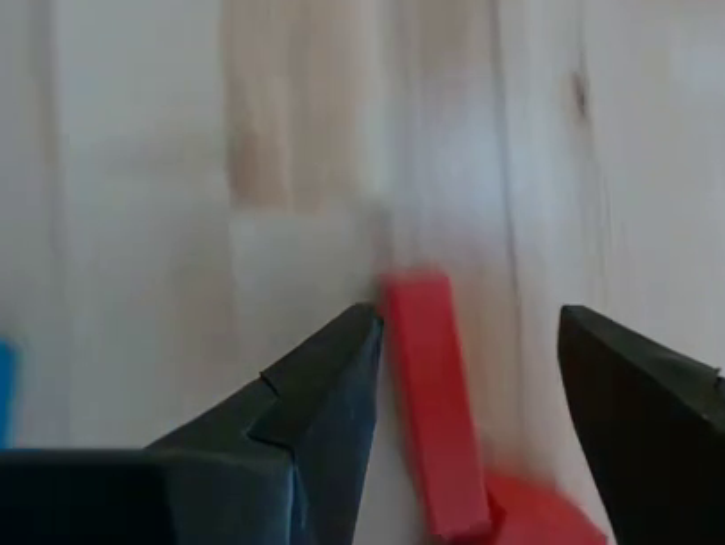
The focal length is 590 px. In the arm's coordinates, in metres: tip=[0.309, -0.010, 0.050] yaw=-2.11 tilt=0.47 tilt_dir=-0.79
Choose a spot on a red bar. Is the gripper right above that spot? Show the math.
Red bar: at (431, 397)
Where the gripper would land: (449, 322)
Offset right in the image ≈ -0.004 m
Offset up in the image ≈ -0.018 m
Image right, in the arm's axes = (cos(yaw), sin(yaw)) = (cos(-2.11), sin(-2.11)) = (-0.513, -0.858)
Image up, in the arm's axes = (-sin(yaw), cos(yaw)) = (0.858, -0.513)
Move = offset right × image right + offset up × image up = -0.004 × (-0.513, -0.858) + (-0.018) × (0.858, -0.513) = (-0.013, 0.013) m
Target = tip + move = (0.309, -0.010) + (-0.013, 0.013) = (0.296, 0.003) m
Length of the move = √((-0.013)² + 0.013²) = 0.018 m
Lined up (within 0.02 m)? 0.018 < 0.02, so yes
